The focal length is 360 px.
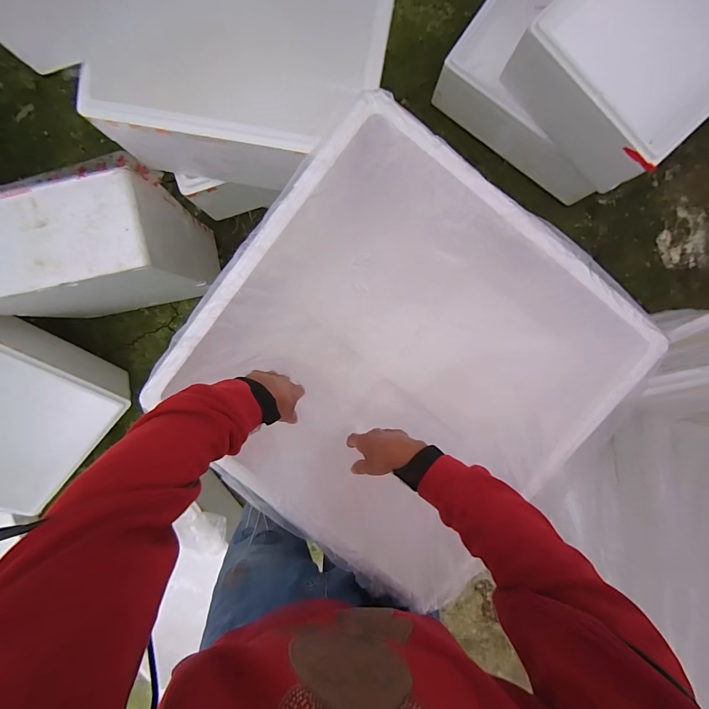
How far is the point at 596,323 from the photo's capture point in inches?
17.13

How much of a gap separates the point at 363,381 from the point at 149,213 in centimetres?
58.0

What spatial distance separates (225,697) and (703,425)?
0.575 metres

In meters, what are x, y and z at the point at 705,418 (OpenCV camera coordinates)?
(0.431, 0.080, 0.458)

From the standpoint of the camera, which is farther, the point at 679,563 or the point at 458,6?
the point at 458,6

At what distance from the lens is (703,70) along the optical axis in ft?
2.878

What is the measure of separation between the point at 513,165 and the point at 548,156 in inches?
4.68

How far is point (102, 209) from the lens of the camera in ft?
2.348

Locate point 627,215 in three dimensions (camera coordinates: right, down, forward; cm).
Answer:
(90.2, -45.6, 124.8)

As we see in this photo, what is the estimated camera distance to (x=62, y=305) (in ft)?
3.298

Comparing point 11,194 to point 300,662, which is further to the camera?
point 11,194

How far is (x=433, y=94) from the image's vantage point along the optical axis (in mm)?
1159

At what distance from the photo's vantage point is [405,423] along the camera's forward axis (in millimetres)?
602

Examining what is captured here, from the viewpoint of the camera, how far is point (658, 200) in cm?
124.2

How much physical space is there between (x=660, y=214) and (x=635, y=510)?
1.127 meters

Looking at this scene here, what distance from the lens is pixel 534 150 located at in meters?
1.099

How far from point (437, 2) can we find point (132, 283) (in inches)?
50.64

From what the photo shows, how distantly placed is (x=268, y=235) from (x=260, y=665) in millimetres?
392

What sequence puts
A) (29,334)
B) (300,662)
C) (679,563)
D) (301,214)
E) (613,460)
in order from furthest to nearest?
(29,334), (613,460), (679,563), (301,214), (300,662)

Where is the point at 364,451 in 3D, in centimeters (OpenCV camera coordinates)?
(1.3, 13.6, 49.8)

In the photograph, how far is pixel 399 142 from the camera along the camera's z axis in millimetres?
418

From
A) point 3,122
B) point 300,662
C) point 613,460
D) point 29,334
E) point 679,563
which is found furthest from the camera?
point 3,122

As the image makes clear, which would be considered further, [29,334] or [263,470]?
[29,334]
